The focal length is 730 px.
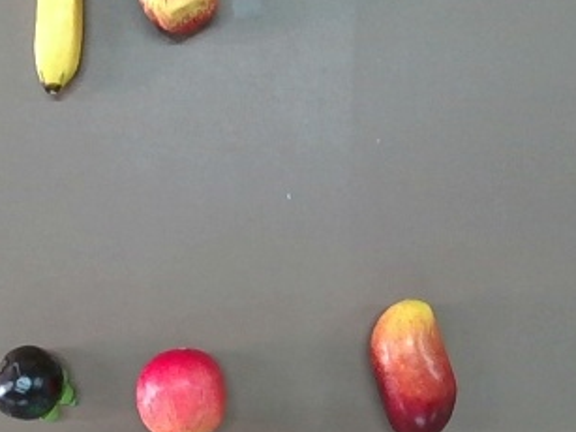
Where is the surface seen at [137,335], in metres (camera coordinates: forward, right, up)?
(0.630, -0.133, -0.106)

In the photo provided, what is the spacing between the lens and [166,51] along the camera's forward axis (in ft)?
2.065

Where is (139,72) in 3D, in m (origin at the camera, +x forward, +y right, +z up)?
(0.628, -0.126, 0.120)

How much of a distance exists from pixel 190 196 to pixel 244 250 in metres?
0.066

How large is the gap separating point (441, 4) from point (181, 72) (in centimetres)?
22.5

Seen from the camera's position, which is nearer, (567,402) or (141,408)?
(141,408)

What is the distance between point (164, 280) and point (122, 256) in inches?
1.64

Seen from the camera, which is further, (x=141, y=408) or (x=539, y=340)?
(x=539, y=340)

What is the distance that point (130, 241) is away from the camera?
0.629 metres

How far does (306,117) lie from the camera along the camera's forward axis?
636 mm

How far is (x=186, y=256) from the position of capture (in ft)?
2.073

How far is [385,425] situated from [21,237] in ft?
1.192

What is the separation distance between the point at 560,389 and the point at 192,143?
15.44 inches

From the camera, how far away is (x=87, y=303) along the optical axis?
62.7 centimetres

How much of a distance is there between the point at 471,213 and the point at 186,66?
27.4cm

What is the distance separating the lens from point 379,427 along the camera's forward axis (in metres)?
0.644

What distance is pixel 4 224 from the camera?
0.622 metres

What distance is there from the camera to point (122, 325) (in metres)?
0.629

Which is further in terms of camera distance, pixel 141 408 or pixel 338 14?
pixel 338 14

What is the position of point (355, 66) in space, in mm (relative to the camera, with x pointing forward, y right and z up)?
(639, 55, 123)

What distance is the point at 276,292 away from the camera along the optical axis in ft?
2.089
